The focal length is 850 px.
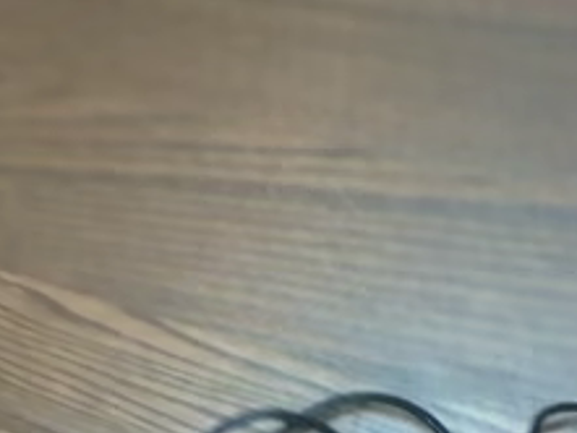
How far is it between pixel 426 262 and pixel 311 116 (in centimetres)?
10.6

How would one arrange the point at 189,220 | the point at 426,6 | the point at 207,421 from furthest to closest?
the point at 426,6, the point at 189,220, the point at 207,421

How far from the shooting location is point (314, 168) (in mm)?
469

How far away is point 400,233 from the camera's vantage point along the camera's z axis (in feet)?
1.47

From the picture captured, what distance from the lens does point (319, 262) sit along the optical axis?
448 mm

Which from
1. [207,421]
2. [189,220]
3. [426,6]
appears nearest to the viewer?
[207,421]

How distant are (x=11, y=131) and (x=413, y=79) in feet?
0.79

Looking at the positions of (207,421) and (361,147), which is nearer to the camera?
(207,421)

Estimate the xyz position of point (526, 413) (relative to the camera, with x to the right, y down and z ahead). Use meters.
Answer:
(0.109, 0.092, 0.407)

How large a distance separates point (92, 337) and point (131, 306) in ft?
0.09

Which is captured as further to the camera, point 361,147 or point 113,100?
point 113,100

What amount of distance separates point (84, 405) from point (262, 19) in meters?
0.25

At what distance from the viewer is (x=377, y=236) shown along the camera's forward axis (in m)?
0.45

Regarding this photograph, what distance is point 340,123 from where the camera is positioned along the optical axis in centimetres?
47.7

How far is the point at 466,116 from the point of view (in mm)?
470

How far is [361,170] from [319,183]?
2.3 centimetres

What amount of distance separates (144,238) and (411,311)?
5.85 inches

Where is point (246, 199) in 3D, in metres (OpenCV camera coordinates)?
(-0.024, -0.009, 0.467)

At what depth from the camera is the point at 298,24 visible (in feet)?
1.66

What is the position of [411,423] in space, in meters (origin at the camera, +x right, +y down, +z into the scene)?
(0.057, 0.099, 0.411)

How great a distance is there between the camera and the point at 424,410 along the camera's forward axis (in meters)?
0.41

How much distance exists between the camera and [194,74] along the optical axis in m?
0.50

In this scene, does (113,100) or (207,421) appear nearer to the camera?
(207,421)
